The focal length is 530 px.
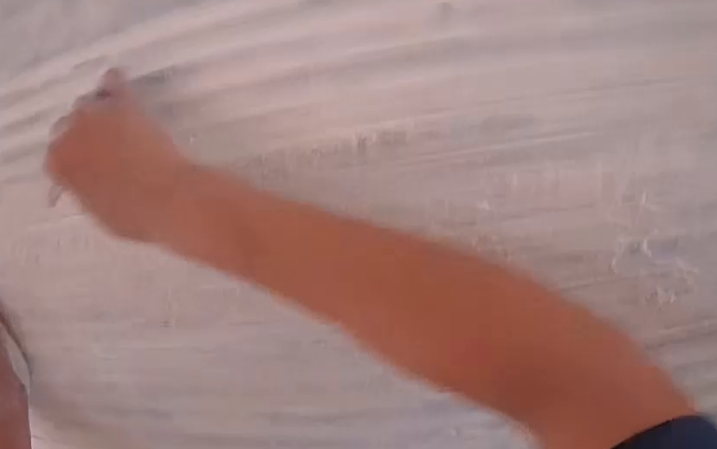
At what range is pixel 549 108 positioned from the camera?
29.3cm

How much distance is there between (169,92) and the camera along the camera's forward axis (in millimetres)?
337

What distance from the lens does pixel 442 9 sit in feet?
0.955

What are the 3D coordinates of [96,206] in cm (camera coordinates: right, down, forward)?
(-15.2, -0.9, 28.3)

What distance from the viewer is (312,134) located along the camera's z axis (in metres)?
0.324

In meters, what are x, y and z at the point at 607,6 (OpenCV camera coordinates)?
(0.146, -0.128, 0.270)

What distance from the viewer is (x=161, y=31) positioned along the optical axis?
0.327 meters

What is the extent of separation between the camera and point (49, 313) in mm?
401

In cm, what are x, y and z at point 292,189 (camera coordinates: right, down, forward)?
(-4.2, -2.2, 33.4)

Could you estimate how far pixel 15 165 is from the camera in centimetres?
38.1

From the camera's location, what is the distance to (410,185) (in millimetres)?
319

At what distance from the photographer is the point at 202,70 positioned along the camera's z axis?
0.327m
